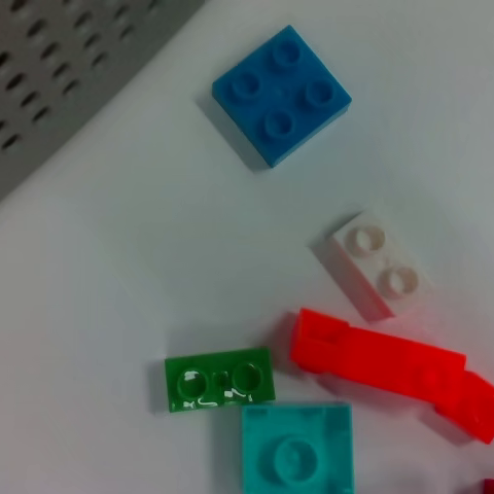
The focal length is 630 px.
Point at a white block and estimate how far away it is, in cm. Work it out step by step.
Pixel: (385, 270)
Opposite edges: (348, 223), (411, 305)
Size in pixels = sqrt((411 - 348)^2 + (305 - 223)^2) = 103 px
Real size: about 3.0 cm
Depth = focal length * real size / size in pixels = 630 * 3.0 / 103 = 18.3 cm
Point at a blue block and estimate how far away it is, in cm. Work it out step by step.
Pixel: (280, 95)
Opposite edges: (239, 127), (322, 64)
Size in pixels = sqrt((322 - 239)^2 + (127 - 64)^2) = 104 px
Real size: about 3.2 cm
Depth = focal length * real size / size in pixels = 630 * 3.2 / 104 = 19.4 cm
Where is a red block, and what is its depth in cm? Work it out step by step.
Pixel: (400, 365)
Opposite edges: (294, 336), (460, 384)
Size in pixels = sqrt((460 - 294)^2 + (384 - 336)^2) = 173 px
Real size: about 4.8 cm
Depth = focal length * real size / size in pixels = 630 * 4.8 / 173 = 17.5 cm
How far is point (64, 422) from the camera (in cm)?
18.7
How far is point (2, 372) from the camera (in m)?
0.188
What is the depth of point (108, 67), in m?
0.167
